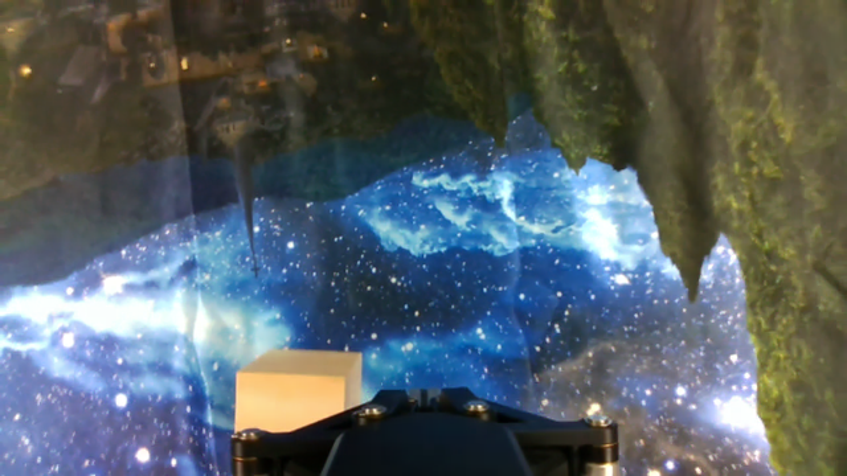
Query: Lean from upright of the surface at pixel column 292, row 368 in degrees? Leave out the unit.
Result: 2
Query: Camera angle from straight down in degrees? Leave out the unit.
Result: 4
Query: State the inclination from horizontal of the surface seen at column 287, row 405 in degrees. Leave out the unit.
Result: 16
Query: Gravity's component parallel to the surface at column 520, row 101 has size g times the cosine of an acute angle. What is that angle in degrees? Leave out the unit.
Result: 90
